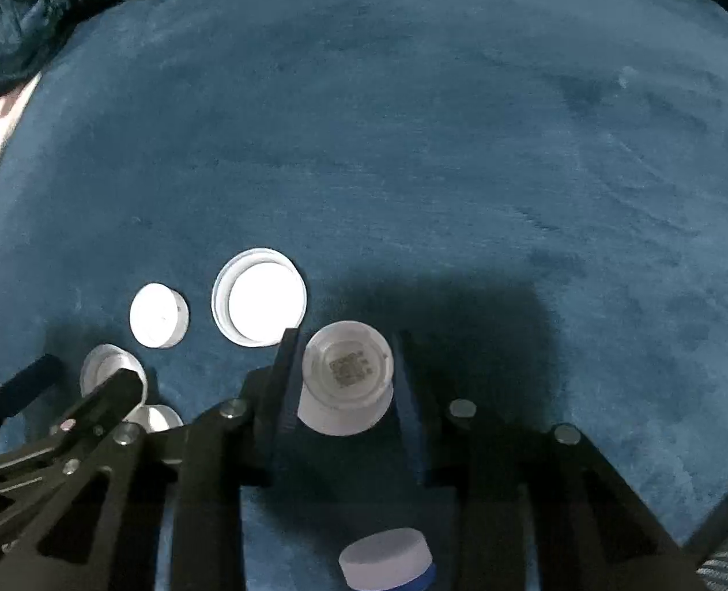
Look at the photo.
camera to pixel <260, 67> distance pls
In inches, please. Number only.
7.2

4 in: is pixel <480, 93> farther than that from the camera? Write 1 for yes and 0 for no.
1

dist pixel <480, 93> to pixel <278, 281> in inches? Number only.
5.4

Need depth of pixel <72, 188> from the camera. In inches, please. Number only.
7.5

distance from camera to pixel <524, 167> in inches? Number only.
5.6

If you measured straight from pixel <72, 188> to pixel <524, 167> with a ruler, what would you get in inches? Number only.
11.7

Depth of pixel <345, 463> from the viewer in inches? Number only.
5.0

